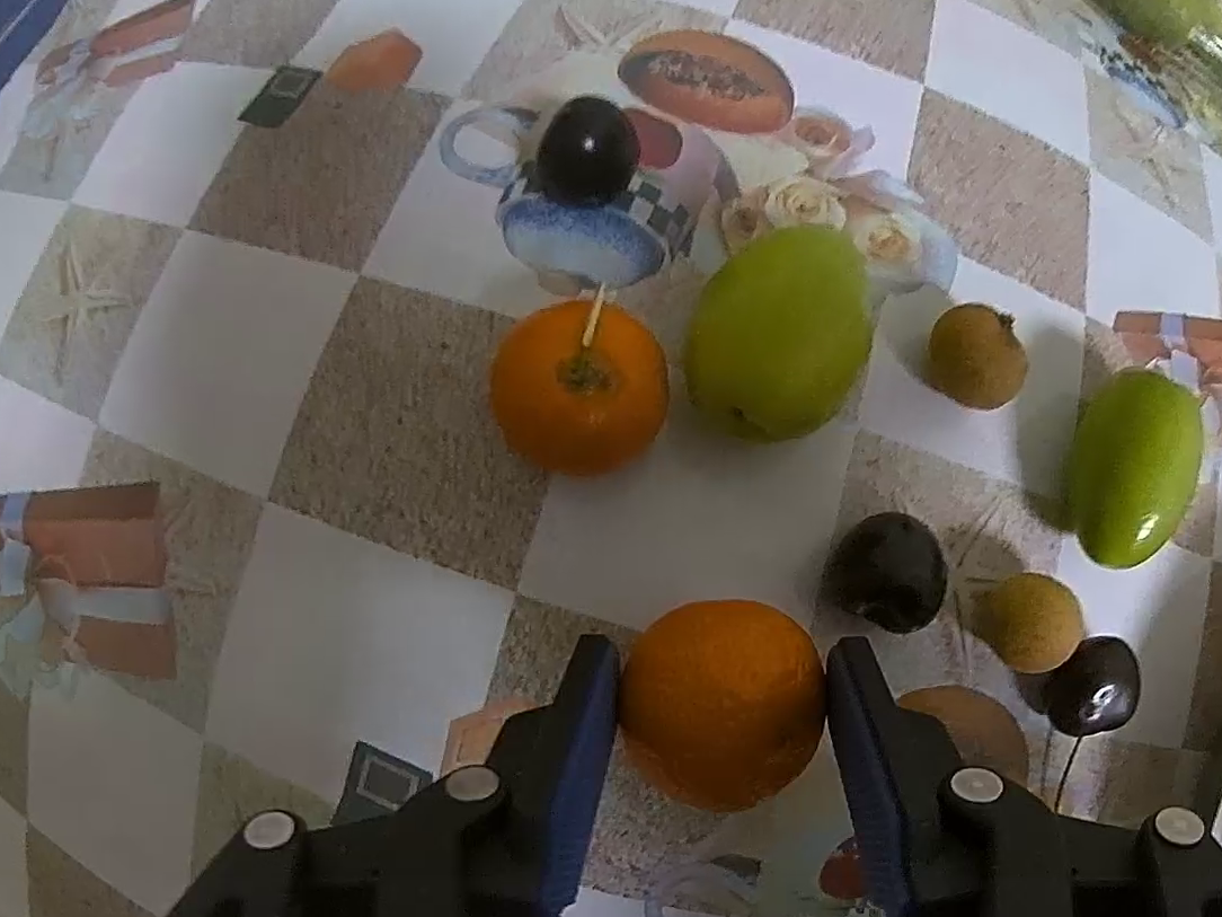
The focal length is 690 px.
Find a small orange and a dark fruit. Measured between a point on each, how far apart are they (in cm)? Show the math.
Small orange: pixel (574, 407), depth ~ 12.7 cm
Dark fruit: pixel (886, 571), depth ~ 14.1 cm
Difference in the image plane ~ 7.0 cm
Depth difference = 14.1 - 12.7 = 1.4 cm
Distance = sqrt(difference in the image plane**2 + depth difference**2) = sqrt(7.0**2 + 1.4**2) = 7.1 cm
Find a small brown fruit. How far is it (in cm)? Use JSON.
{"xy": [974, 352], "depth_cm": 15.4}
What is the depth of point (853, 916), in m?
0.140
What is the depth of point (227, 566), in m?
0.134
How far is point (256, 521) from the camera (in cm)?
13.7
